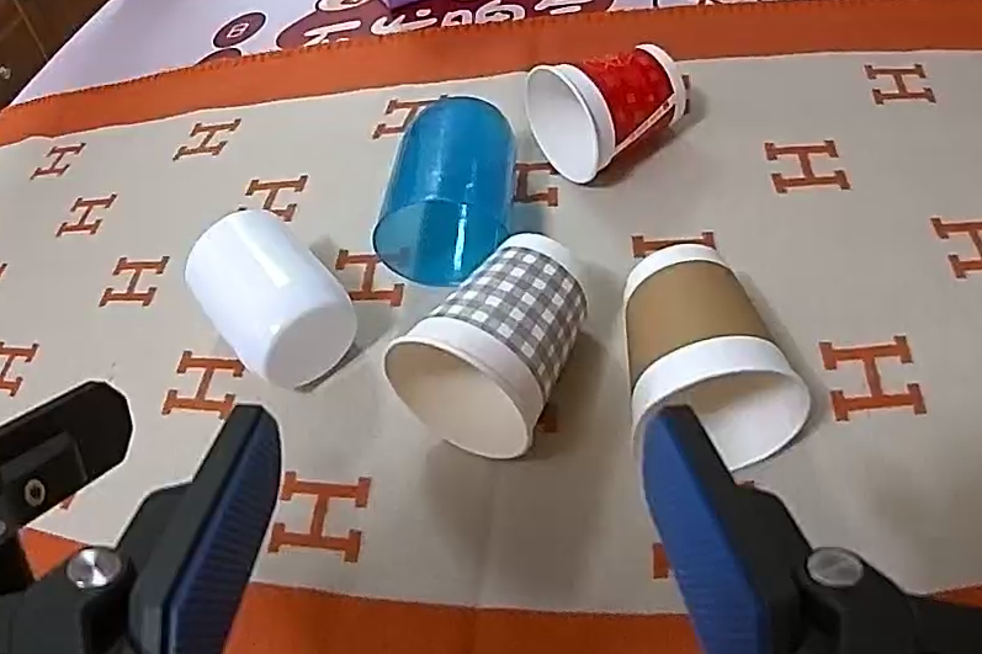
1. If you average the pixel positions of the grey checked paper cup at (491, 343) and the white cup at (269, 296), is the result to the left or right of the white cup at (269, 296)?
right
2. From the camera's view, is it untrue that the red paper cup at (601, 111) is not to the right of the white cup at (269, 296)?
yes
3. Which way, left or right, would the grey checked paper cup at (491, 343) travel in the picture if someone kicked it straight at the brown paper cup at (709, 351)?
right
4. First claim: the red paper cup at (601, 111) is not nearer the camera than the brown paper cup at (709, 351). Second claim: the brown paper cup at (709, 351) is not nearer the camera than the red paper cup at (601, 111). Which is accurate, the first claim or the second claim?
the first claim
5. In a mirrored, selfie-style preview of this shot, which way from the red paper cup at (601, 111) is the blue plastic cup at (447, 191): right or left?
right
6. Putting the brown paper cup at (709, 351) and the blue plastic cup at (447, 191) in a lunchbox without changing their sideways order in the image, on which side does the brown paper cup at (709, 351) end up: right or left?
right
